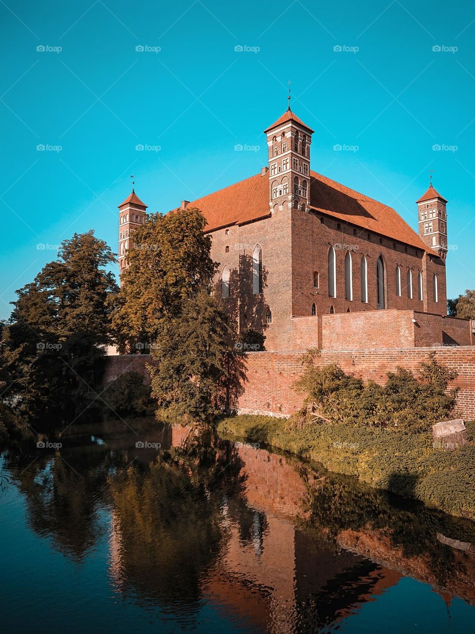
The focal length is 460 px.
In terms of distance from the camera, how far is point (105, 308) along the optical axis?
3444 centimetres

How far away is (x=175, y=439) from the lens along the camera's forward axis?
19.4 metres

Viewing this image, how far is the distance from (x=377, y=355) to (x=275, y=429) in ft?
16.9

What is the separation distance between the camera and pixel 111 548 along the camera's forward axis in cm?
841

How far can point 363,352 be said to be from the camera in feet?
49.3

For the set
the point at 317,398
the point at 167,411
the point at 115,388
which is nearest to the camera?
the point at 317,398

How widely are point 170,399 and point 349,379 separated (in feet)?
28.2

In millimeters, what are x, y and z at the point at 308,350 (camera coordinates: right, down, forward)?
(2665, 1272, 17172)

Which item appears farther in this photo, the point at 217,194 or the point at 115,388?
the point at 217,194

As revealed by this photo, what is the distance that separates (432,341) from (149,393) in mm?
15759

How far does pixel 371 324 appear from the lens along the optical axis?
73.7ft

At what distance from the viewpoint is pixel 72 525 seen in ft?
31.2

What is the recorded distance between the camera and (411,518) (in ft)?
30.7

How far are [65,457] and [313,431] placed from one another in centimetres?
860

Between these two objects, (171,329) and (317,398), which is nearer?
(317,398)

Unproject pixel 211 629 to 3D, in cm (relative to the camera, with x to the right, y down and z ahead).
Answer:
(-34, 403, 591)

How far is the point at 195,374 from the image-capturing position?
786 inches

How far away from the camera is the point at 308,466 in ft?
44.4

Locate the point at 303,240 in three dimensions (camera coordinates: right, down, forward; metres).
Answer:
(4.09, -4.74, 28.34)

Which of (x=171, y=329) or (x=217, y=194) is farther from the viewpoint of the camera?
(x=217, y=194)

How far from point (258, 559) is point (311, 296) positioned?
72.0ft

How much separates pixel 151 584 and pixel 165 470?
702 cm

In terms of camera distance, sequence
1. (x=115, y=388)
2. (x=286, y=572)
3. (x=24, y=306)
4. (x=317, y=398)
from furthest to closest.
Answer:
1. (x=24, y=306)
2. (x=115, y=388)
3. (x=317, y=398)
4. (x=286, y=572)
